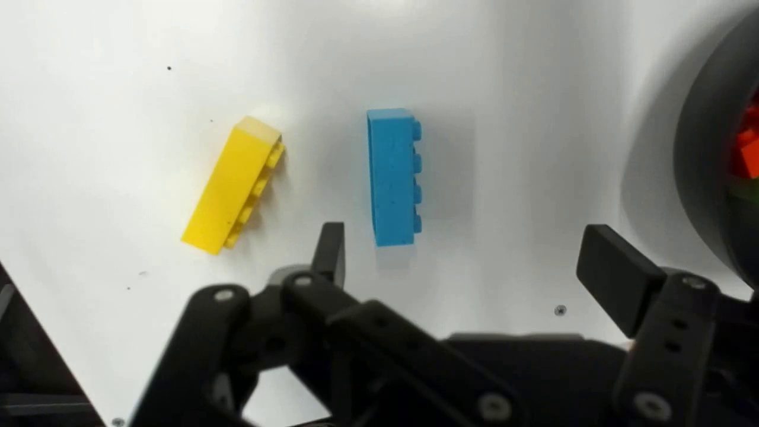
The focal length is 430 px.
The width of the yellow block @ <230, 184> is 2.5 cm.
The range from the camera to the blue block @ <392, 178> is 20.7 cm.
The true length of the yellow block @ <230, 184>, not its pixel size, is 6.9 cm.
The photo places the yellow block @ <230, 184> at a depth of 20.3 cm.
